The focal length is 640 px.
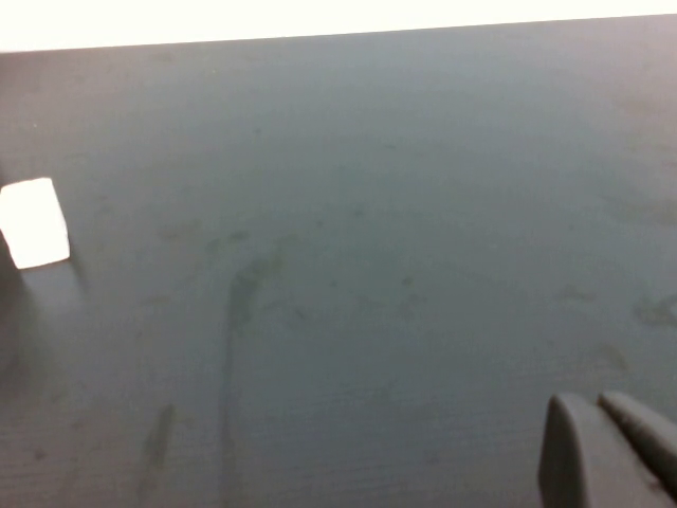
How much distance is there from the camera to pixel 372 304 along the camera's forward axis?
36.2 centimetres

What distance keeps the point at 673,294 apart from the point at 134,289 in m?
0.31

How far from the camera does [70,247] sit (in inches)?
15.51

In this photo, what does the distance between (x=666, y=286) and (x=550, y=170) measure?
0.12m

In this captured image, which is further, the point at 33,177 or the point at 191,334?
the point at 33,177

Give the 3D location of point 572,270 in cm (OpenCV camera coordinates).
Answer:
(14.1, 0.2, 38.6)

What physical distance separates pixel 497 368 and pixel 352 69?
345mm

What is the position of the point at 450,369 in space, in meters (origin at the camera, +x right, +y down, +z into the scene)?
(0.058, 0.052, 0.330)

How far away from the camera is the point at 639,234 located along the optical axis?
16.27 inches

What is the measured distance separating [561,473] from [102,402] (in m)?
0.26

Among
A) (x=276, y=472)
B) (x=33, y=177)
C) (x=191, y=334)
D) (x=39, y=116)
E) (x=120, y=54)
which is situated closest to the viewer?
(x=276, y=472)

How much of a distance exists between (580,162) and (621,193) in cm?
4.2

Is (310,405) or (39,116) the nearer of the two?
(310,405)

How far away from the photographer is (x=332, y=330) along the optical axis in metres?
0.35

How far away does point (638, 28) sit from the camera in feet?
2.17

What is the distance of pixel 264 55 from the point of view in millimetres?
596

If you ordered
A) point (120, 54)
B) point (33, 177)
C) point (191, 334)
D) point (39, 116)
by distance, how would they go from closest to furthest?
point (191, 334), point (33, 177), point (39, 116), point (120, 54)

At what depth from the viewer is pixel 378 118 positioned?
51.6cm

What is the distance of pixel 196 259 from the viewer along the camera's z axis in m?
0.39

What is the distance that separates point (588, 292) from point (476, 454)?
0.437ft

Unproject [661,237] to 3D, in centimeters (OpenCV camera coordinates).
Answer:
(20.6, -1.9, 41.1)

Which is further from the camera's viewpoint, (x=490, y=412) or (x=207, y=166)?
(x=207, y=166)

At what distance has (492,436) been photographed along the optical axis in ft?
0.99
